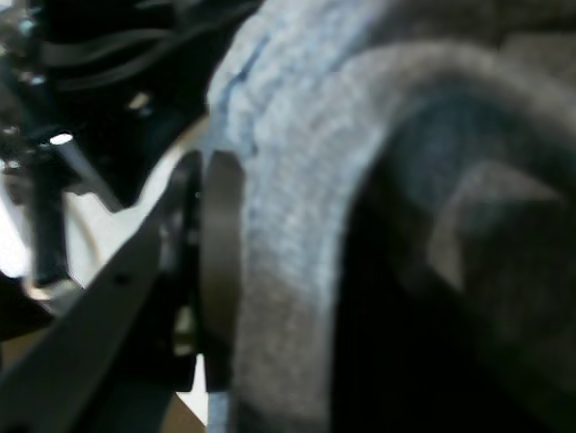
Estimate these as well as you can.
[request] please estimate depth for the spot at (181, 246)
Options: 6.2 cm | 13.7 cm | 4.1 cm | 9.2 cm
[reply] 9.2 cm
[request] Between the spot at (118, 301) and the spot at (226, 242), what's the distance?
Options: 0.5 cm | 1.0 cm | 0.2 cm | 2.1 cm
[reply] 2.1 cm
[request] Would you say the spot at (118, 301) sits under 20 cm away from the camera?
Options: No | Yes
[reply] Yes
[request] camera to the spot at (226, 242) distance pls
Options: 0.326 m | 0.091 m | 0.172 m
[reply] 0.091 m
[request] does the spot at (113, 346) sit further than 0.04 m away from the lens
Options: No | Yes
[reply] Yes
